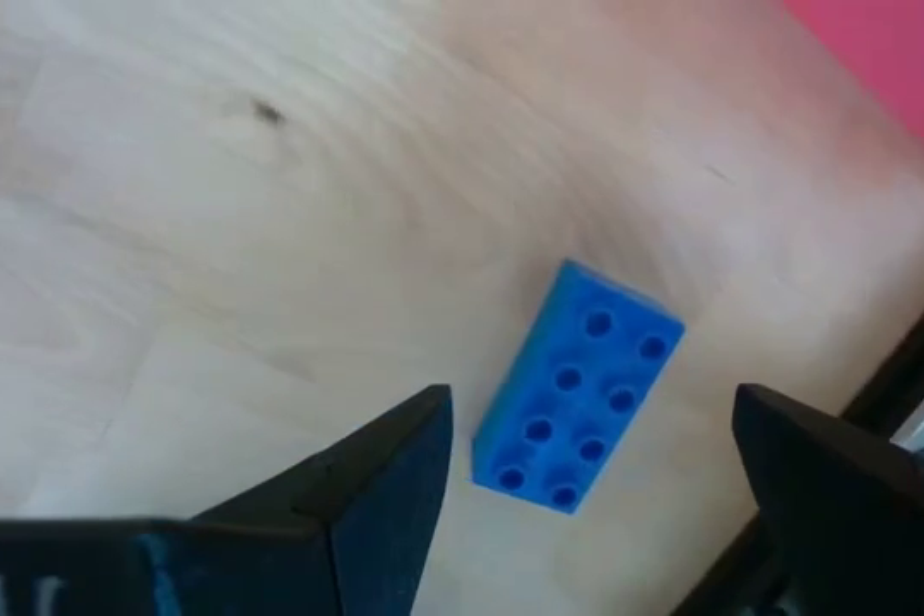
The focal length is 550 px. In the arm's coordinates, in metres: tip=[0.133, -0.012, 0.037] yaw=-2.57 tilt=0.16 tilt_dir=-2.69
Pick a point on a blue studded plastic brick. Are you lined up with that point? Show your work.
Blue studded plastic brick: pixel (603, 334)
Where the gripper would land: (558, 330)
Gap right in the picture ~ 0.012 m
Gap up in the picture ~ -0.001 m
Picture right, in the arm's axes = (cos(yaw), sin(yaw)) = (cos(-2.57), sin(-2.57)) = (-0.841, -0.541)
Picture up, in the arm's axes = (-sin(yaw), cos(yaw)) = (0.541, -0.841)
Move = gap right * picture right + gap up * picture up = 0.012 * (-0.841, -0.541) + (-0.001) * (0.541, -0.841) = (-0.011, -0.006) m
Goal = tip + move = (0.133, -0.012) + (-0.011, -0.006) = (0.122, -0.018) m
Length of the move = sqrt((-0.011)**2 + (-0.006)**2) = 0.013 m
Lined up (within 0.02 m)? 0.013 < 0.02, so yes
